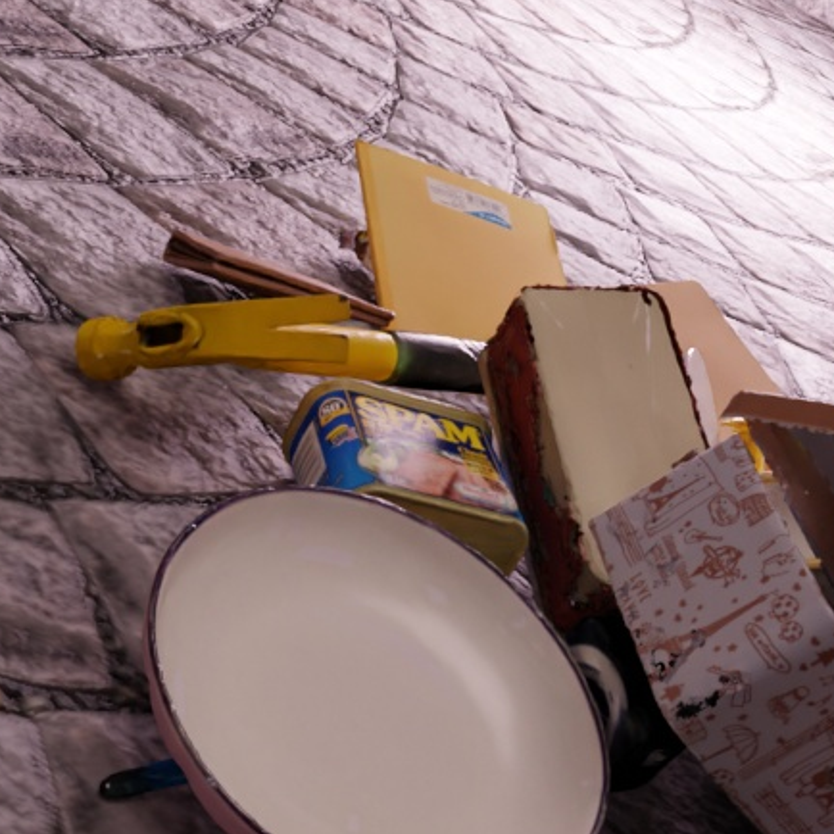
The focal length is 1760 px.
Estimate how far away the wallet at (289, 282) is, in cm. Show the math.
Edges: (166, 243), (386, 326)
Actual size: about 12.5 cm
Size in the image = sqrt((386 - 166)^2 + (326 - 243)^2) = 235 px
Distance from the camera = focal length * actual size / size in the image = 1760 * 12.5 / 235 = 93.6 cm
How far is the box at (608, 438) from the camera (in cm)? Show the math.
Edges: (530, 286), (615, 608)
Actual size: about 16.1 cm
Size in the image = sqrt((615 - 530)^2 + (608 - 286)^2) = 333 px
Distance from the camera = focal length * actual size / size in the image = 1760 * 16.1 / 333 = 85.1 cm
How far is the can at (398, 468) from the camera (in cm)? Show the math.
Edges: (284, 431), (528, 536)
Actual size: about 12.4 cm
Size in the image = sqrt((528 - 284)^2 + (536 - 431)^2) = 266 px
Distance from the camera = focal length * actual size / size in the image = 1760 * 12.4 / 266 = 82.0 cm
